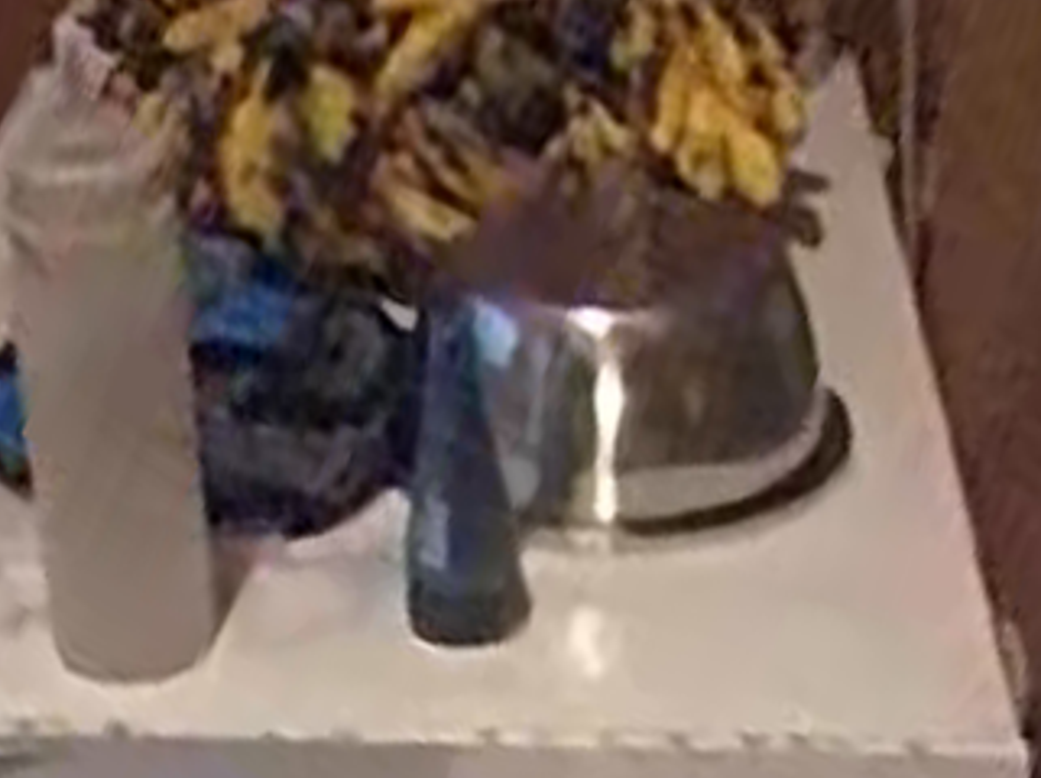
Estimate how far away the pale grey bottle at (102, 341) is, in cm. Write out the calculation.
Edges: (72, 83), (137, 682)
Actual span ≈ 23.0 cm
Span in pixels = √((137 - 72)² + (682 - 83)²) = 603 px
Focal length ≈ 2570 px
Distance from the camera = focal length · actual span / span in pixels = 2570 · 23.0 / 603 = 98.0 cm
